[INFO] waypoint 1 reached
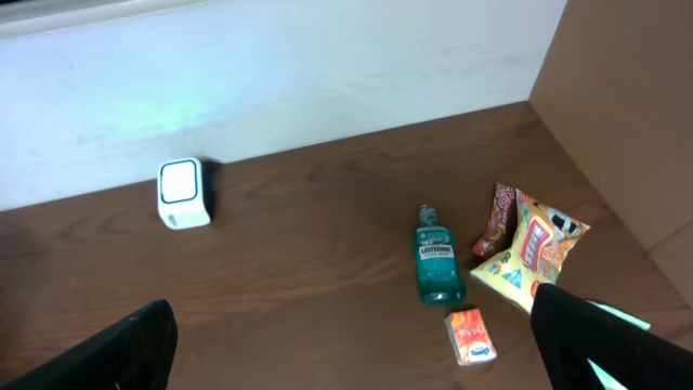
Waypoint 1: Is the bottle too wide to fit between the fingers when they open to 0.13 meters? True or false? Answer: False
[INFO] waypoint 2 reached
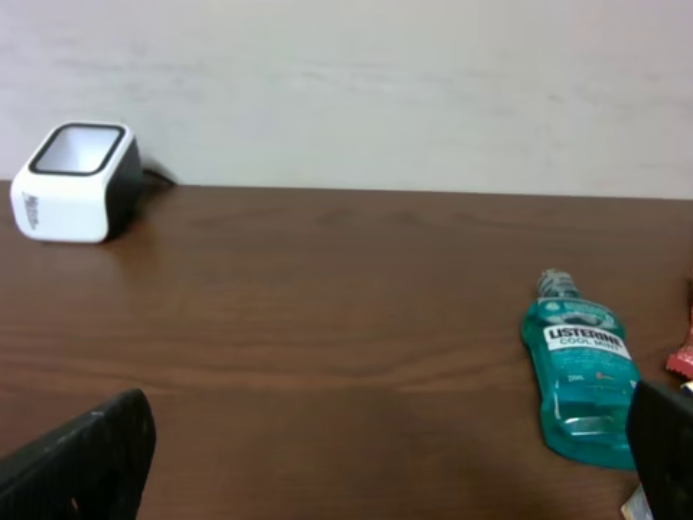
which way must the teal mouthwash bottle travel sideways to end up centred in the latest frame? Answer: left
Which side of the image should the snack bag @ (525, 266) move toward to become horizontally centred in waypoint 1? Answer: left
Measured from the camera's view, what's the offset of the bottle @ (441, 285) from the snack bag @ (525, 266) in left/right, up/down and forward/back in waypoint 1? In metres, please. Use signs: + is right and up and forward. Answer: [-0.131, -0.035, +0.019]
